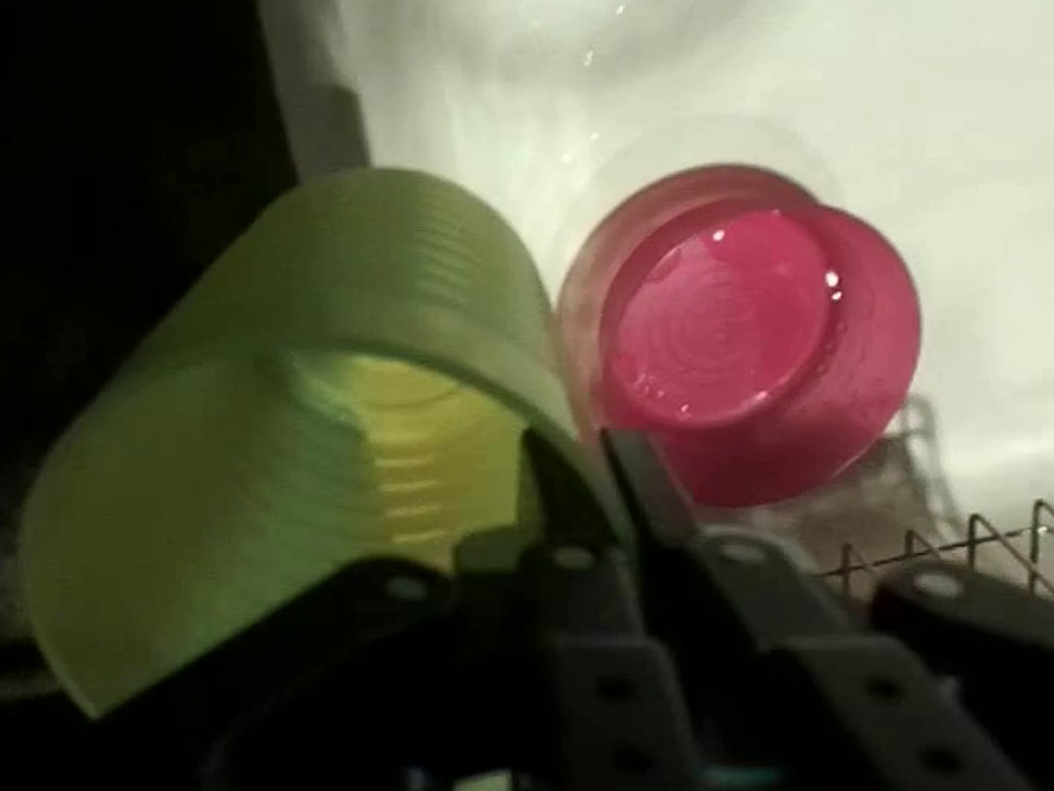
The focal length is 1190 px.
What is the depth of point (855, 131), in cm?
44.7
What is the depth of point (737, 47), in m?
0.43
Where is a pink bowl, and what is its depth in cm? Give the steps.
Position in the image: (734, 295)
Endpoints: (606, 220), (876, 441)
Size in pixels = √((876 − 606)² + (441 − 220)²) = 349 px
Actual size ≈ 13.3 cm
Distance = focal length × actual size ÷ size in pixels = 1190 × 13.3 ÷ 349 = 45.3 cm
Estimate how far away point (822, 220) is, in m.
0.44
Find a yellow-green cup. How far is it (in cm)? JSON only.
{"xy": [303, 405], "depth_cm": 22.4}
